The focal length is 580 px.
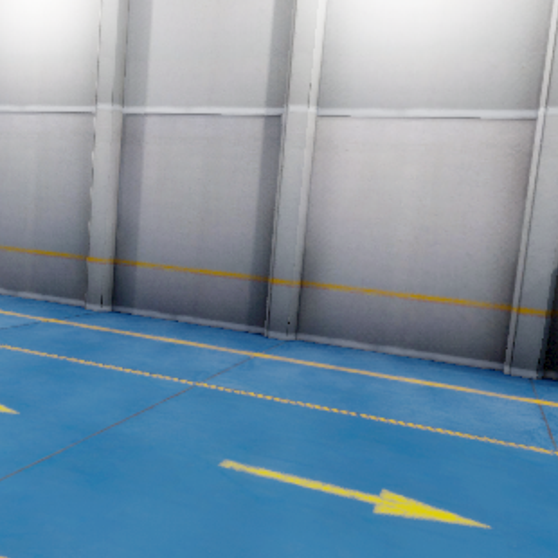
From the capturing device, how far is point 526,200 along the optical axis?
9.11 metres

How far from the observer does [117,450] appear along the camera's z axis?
4795mm

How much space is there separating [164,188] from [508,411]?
24.2 feet

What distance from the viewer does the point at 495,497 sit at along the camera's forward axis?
15.1 ft

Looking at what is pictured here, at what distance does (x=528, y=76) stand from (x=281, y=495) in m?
7.78

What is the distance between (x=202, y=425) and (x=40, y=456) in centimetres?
157

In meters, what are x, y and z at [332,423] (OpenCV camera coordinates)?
(0.55, 1.53, 6.02)

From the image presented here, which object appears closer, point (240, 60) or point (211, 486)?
point (211, 486)

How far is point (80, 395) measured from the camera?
6.18 m

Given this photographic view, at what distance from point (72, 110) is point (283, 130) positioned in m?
4.72

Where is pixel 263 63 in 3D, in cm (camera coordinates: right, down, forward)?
(-30, -386, 1048)

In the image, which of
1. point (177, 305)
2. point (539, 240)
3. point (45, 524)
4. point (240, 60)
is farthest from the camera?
point (177, 305)

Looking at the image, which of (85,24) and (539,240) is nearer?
(539,240)

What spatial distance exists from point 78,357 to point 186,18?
6.82 metres

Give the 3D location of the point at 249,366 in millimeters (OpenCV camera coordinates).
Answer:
(-438, 1257, 8179)

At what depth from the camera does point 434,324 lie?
9744 mm

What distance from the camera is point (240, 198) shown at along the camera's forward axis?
10.8 meters

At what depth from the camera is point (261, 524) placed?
382cm

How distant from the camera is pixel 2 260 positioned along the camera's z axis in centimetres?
1270

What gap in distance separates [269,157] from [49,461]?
7.27 metres

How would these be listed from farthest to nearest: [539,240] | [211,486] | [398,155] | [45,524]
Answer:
[398,155] > [539,240] > [211,486] > [45,524]

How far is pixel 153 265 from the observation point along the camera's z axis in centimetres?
1144

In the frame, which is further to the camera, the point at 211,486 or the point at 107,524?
the point at 211,486
